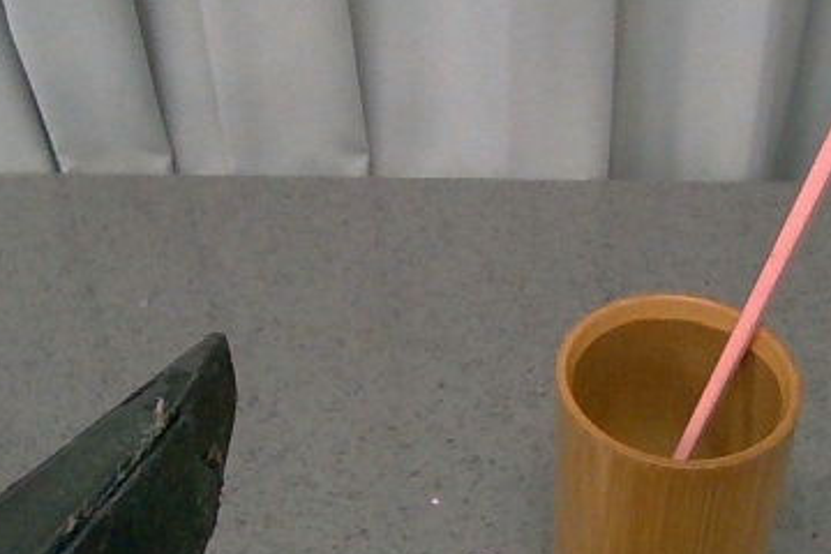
Q1. would 20 cm of forward travel leave the gripper short of the light brown wooden holder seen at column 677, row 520
A1. nope

Q2. Determine the lateral and vertical displacement of the end effector required to align it with the light brown wooden holder in the gripper's frame.
A2. 4.2 cm to the right; 17.7 cm down

